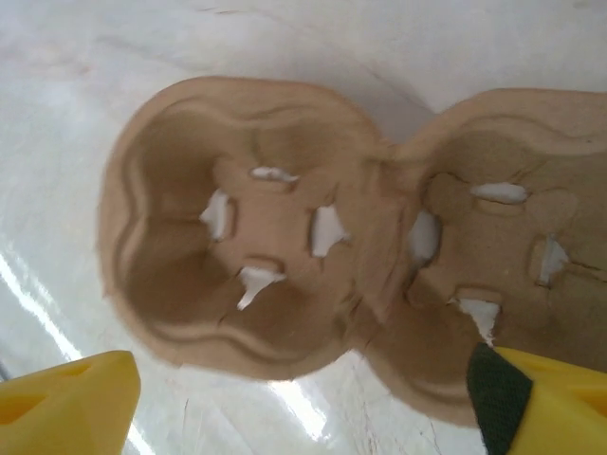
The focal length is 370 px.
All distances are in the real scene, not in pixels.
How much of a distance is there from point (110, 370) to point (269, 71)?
140 millimetres

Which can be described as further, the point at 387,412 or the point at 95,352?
the point at 95,352

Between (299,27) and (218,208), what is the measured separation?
0.298 ft

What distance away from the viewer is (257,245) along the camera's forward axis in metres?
0.18

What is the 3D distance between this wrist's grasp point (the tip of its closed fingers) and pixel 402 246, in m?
0.05

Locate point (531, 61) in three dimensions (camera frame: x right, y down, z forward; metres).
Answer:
(0.094, -0.068, 0.150)

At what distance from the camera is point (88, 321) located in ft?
0.65

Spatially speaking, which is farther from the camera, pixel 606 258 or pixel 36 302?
pixel 36 302

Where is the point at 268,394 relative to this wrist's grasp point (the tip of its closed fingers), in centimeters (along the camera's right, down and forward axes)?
(-1.6, 4.5, 8.7)

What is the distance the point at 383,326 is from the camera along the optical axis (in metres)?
0.13

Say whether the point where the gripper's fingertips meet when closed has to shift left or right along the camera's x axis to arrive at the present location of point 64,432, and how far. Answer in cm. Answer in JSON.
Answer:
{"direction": "left", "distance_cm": 4.4}

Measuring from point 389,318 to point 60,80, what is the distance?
0.20 metres

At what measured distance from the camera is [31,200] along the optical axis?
0.20m

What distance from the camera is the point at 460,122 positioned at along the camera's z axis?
0.359 ft

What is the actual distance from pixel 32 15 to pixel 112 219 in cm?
14.0

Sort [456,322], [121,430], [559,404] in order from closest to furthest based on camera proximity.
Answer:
[559,404], [121,430], [456,322]

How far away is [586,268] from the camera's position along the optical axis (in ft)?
0.45

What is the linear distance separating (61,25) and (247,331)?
0.605ft

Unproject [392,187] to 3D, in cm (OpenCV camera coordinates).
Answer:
(3.0, -1.3, 12.1)

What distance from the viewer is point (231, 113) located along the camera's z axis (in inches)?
5.20

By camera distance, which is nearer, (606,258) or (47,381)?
(47,381)

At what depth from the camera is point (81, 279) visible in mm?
197

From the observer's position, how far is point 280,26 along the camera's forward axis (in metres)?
0.17

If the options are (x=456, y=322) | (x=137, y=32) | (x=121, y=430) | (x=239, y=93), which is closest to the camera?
(x=121, y=430)

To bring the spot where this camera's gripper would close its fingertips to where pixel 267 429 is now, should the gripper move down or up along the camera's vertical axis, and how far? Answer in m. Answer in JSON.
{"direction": "down", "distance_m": 0.063}

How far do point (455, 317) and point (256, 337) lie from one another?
0.269ft

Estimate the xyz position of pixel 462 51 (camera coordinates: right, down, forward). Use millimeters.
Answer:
(68, -74, 154)
